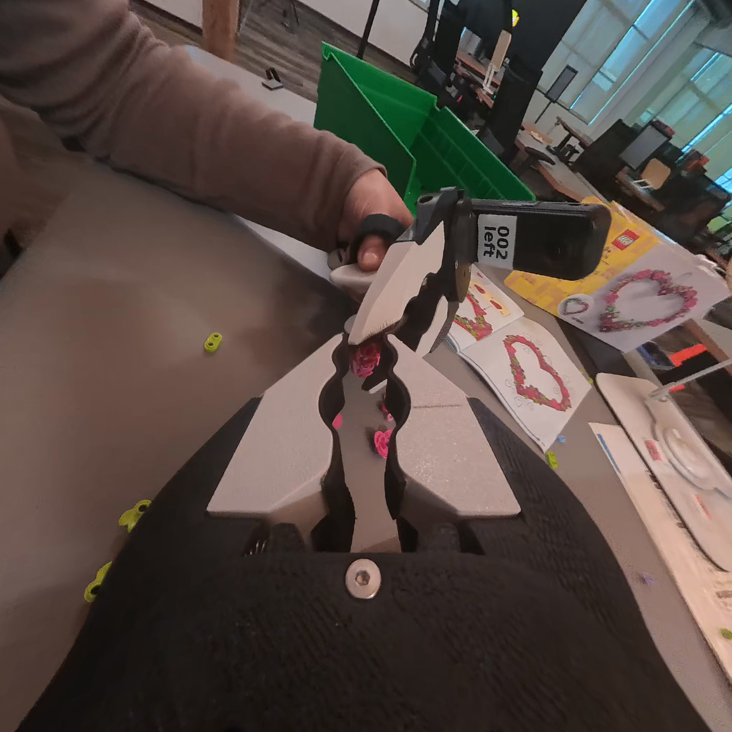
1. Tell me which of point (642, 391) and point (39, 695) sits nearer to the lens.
Point (39, 695).
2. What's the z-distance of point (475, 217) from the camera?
0.228 m.
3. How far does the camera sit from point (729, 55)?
4.917 m.
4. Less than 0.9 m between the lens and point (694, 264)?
Yes.
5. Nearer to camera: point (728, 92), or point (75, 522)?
Point (75, 522).
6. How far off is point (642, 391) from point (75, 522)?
0.601 m.
